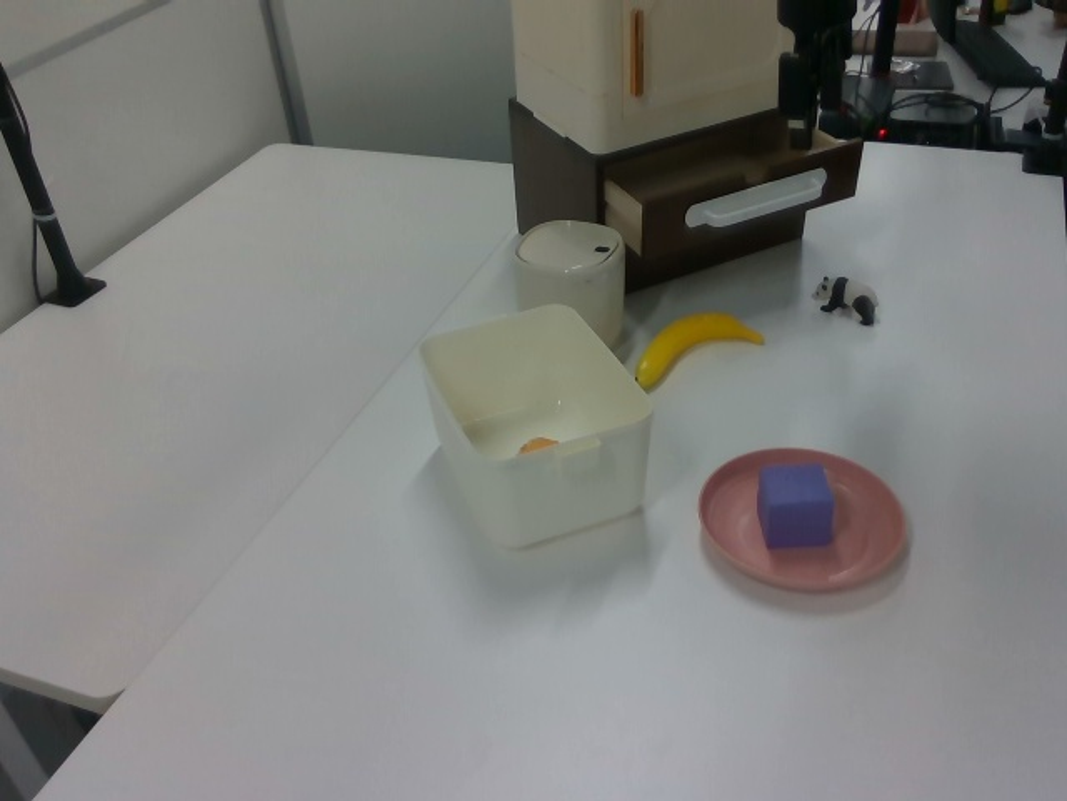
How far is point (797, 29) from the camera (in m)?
0.96
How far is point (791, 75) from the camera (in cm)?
96.3
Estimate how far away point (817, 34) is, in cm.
96.8
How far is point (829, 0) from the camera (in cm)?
94.0
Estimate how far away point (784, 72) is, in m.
0.96
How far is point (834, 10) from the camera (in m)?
0.95
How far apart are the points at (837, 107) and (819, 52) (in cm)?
11.3
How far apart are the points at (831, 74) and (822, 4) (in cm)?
12.9
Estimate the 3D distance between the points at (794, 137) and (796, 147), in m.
0.02
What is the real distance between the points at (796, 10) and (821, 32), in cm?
3.4
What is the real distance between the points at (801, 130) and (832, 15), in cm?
11.0
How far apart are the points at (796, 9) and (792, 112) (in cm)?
9.3
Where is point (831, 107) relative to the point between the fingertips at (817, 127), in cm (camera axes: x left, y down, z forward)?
-2.1, -2.8, 2.5
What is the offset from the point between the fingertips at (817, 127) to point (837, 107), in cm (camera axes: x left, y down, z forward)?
-2.7, -2.7, 2.2
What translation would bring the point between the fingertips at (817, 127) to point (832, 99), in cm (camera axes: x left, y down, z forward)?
-2.1, -3.5, 1.9
